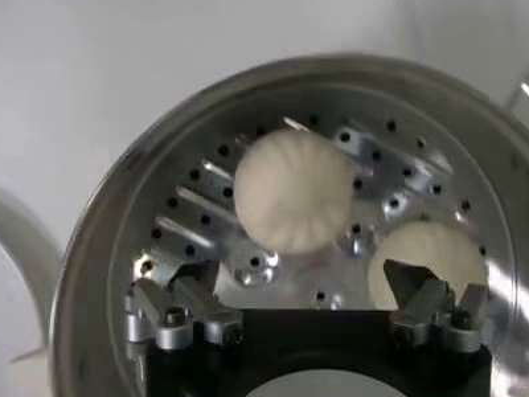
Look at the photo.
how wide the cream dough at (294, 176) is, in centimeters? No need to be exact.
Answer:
7 cm
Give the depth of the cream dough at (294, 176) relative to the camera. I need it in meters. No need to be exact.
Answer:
0.25 m
